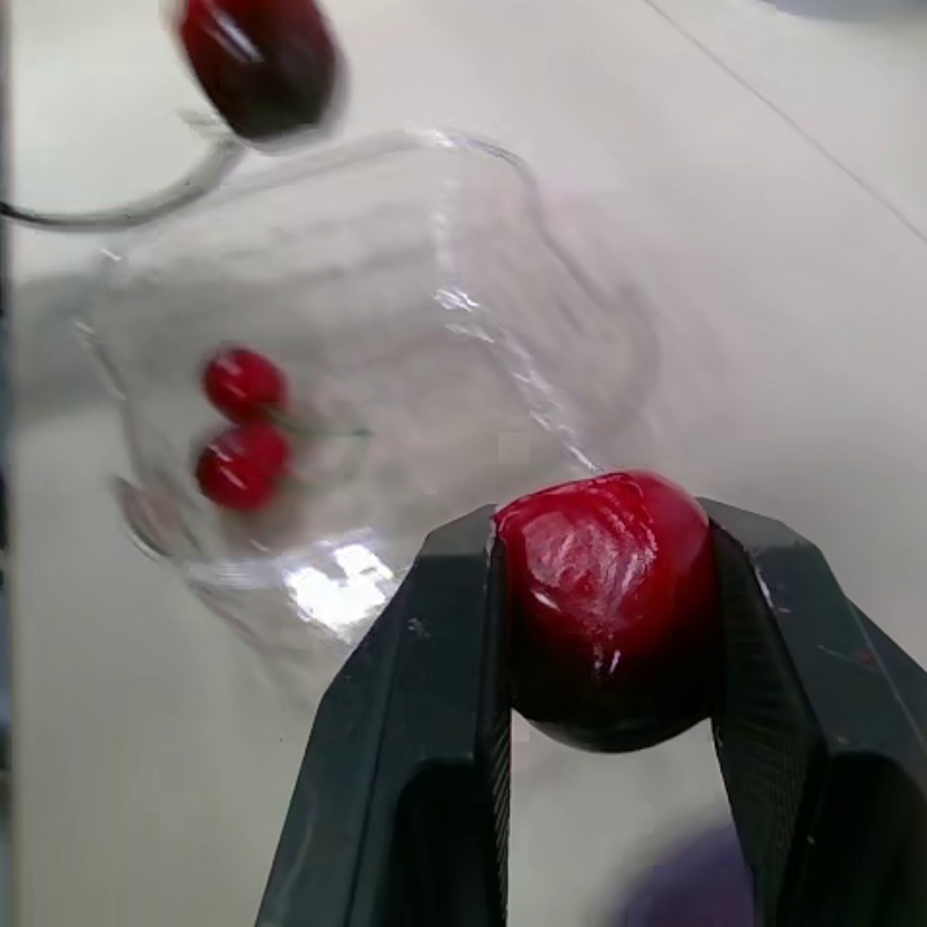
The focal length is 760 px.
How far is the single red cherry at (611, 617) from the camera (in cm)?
8.3
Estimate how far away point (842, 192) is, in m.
0.341
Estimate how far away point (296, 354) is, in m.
0.312
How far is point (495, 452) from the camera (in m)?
0.275
